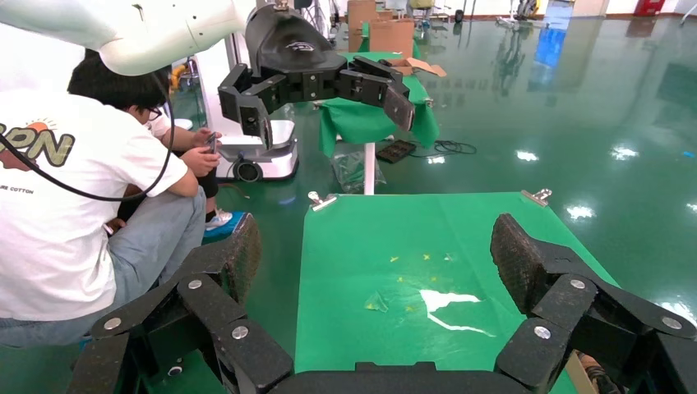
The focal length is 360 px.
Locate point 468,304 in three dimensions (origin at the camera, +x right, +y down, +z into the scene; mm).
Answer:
(205, 183, 627)

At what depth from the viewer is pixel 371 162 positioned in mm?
1942

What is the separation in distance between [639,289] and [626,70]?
11.716 feet

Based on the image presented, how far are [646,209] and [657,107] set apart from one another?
71.78 inches

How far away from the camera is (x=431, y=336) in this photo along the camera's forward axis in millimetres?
577

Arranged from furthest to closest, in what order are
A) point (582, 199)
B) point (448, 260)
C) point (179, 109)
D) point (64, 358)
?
point (179, 109) > point (582, 199) > point (64, 358) > point (448, 260)

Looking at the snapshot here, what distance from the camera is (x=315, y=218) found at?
0.840 meters

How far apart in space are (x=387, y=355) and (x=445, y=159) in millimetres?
2047

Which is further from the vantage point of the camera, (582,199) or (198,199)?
(582,199)

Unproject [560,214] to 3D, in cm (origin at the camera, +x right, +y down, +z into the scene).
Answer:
(113.1, 7.4, 192.8)

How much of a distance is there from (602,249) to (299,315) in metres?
1.681

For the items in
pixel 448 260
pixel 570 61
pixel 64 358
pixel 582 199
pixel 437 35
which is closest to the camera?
pixel 448 260

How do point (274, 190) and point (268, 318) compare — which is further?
point (274, 190)

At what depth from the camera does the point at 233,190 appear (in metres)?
2.304

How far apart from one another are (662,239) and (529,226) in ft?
4.841

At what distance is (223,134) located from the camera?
7.127 ft

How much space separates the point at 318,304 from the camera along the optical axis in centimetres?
63.3

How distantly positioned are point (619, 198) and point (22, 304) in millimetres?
2603

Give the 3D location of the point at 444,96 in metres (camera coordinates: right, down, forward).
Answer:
(0.895, -1.006, 3.437)

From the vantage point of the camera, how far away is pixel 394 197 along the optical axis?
909 mm

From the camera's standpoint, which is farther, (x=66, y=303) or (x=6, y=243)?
(x=66, y=303)

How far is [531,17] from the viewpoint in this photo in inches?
214.55

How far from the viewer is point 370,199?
2.975 ft
